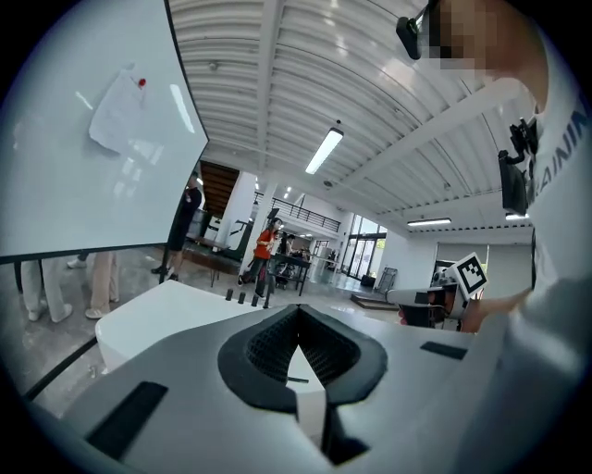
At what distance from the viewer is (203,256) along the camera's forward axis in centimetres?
308.4

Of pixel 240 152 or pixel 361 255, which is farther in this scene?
pixel 361 255

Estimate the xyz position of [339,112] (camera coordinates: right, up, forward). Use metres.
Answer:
(0.545, 1.622, 1.453)

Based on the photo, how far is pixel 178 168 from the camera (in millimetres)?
718

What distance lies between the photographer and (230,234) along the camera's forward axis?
3663 mm

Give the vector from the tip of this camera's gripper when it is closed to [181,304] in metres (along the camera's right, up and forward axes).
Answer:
(-0.727, -0.375, 0.559)

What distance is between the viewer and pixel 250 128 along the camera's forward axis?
2159 millimetres

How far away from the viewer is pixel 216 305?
84.2 centimetres

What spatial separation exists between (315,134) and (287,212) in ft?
12.390

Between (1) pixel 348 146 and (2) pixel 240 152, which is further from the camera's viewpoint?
(2) pixel 240 152

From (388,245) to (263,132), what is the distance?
589.8 cm

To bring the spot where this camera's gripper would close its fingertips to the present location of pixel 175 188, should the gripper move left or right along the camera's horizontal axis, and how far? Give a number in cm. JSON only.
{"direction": "left", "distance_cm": 85.5}

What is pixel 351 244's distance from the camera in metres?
5.578

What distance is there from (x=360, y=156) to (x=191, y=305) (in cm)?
295.0

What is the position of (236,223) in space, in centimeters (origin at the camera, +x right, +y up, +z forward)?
(-172.1, 33.0, 373.6)

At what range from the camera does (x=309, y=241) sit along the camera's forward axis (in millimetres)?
6031

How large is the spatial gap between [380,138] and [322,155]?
925 millimetres

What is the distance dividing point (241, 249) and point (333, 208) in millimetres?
4029

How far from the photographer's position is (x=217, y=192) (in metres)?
4.346

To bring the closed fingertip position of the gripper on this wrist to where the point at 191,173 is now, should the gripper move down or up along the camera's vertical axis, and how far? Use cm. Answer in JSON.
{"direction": "up", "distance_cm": 54.3}

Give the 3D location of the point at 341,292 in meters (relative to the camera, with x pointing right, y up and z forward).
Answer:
(1.381, -1.780, 4.094)

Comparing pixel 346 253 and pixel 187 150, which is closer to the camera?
pixel 187 150

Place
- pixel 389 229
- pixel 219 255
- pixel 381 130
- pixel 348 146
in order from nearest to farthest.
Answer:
pixel 381 130
pixel 348 146
pixel 219 255
pixel 389 229

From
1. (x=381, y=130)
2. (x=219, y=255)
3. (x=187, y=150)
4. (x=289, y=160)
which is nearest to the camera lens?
(x=187, y=150)

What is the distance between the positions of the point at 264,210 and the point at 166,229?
2765mm

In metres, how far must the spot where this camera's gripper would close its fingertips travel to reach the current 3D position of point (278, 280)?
3.507

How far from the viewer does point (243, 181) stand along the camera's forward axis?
371.9 cm
